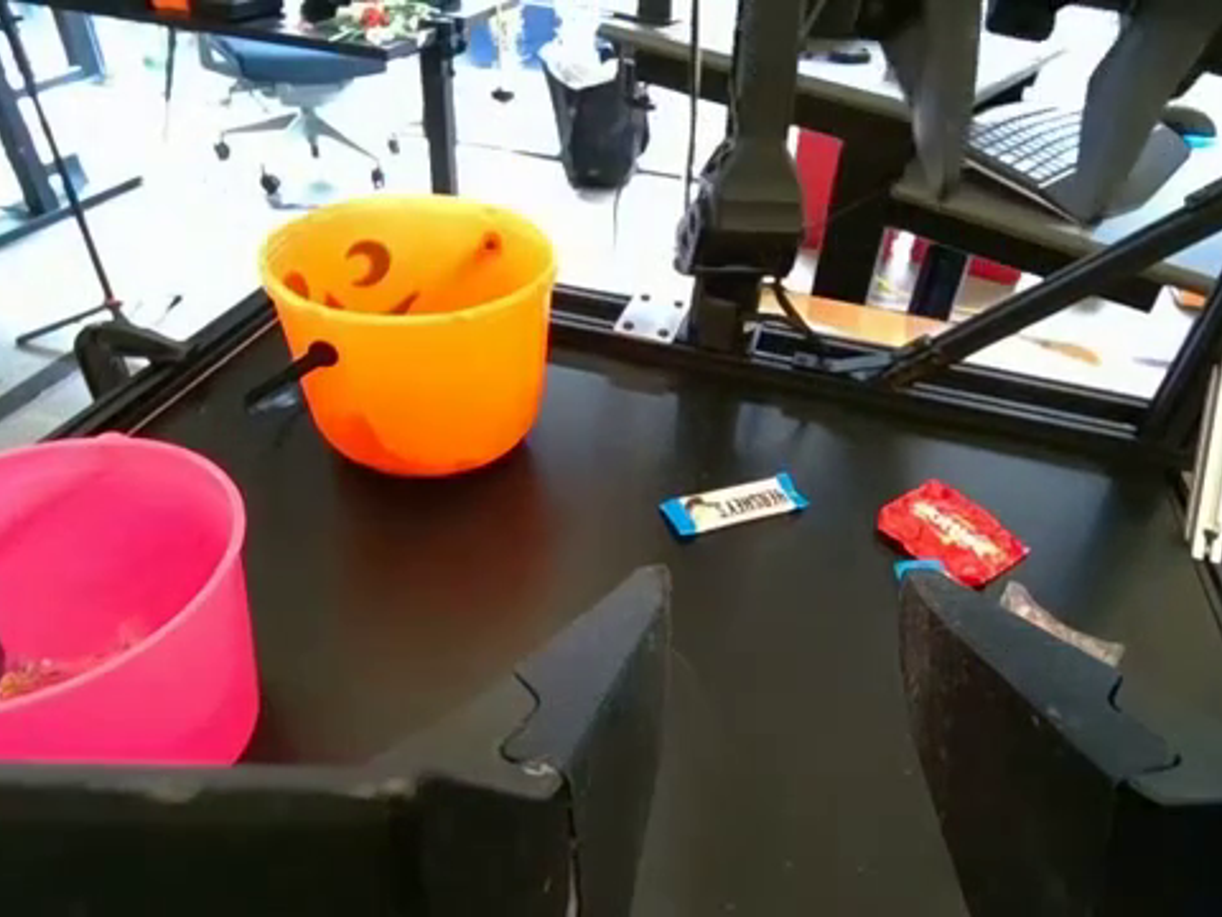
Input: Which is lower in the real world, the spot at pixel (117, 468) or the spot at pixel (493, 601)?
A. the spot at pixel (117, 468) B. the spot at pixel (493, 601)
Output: B
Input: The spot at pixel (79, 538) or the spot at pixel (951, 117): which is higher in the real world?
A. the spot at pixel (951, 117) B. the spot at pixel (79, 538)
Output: A
